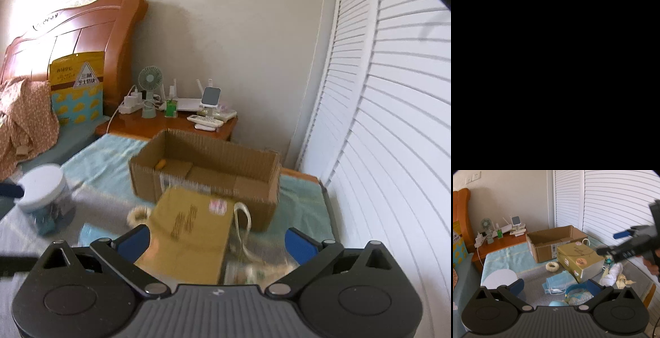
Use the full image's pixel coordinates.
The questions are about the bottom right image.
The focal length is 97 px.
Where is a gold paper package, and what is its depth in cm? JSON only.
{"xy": [579, 260], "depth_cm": 25.5}
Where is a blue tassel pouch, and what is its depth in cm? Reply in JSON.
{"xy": [577, 293], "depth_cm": 21.3}
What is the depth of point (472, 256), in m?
0.514
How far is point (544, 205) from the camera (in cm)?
91.3
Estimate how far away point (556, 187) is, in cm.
76.5
